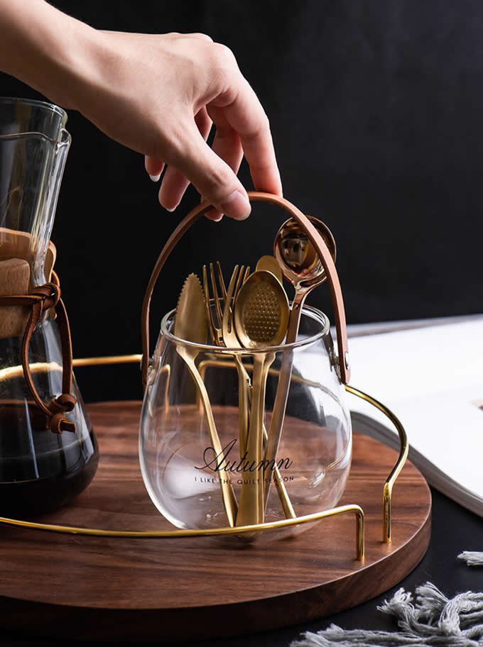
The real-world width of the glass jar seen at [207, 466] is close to 109 millimetres.
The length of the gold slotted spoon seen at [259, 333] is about 128 millimetres.
